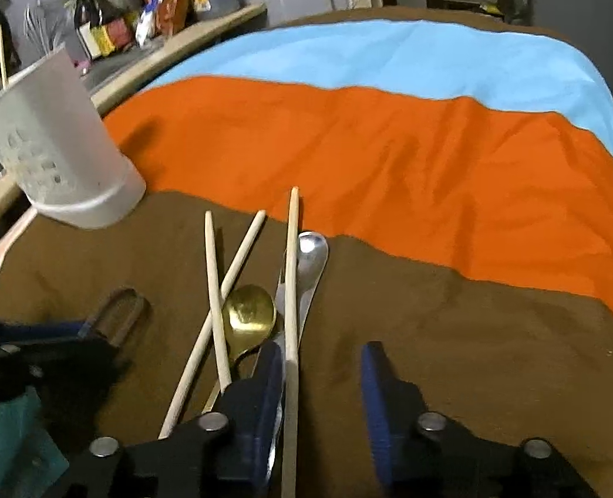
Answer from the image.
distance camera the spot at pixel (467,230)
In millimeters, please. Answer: 168 millimeters
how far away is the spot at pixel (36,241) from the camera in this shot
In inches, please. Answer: 9.8 inches
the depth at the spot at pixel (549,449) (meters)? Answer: 0.060 meters
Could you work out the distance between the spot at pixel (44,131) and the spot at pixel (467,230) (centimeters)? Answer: 25.7 centimeters
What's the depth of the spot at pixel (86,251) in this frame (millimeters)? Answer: 220 millimeters
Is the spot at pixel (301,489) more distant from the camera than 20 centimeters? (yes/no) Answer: No
